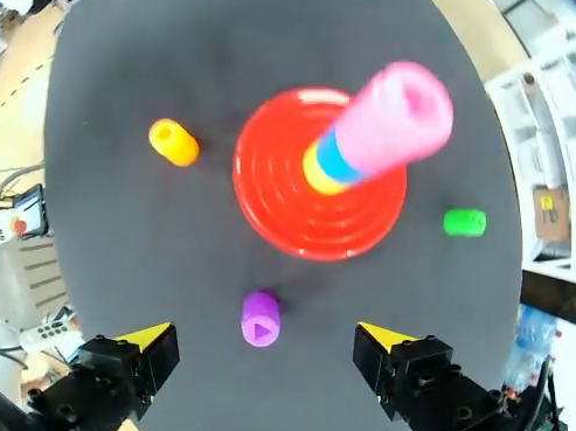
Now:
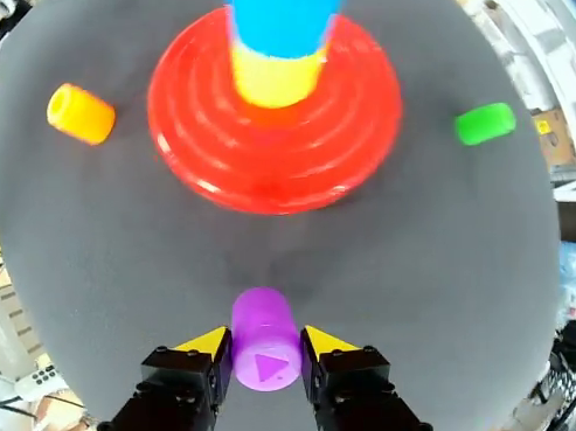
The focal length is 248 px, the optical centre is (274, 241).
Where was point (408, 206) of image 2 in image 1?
[391, 270]
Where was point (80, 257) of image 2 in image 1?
[141, 248]
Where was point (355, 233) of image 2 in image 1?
[351, 280]
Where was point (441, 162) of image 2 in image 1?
[424, 243]
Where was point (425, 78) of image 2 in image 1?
[434, 177]
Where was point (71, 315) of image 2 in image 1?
[117, 291]
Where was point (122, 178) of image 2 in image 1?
[196, 200]
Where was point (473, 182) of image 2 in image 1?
[445, 261]
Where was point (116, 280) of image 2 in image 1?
[172, 274]
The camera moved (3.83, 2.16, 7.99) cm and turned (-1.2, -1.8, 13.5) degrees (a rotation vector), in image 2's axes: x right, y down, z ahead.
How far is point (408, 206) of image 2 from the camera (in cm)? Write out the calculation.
Same point in image 1: (391, 270)
Lens distortion: too large to triangulate
Depth by eye ≈ 16.7 cm
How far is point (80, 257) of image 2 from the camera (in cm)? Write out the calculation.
Same point in image 1: (141, 248)
Lens distortion: too large to triangulate
Depth by eye ≈ 16.6 cm
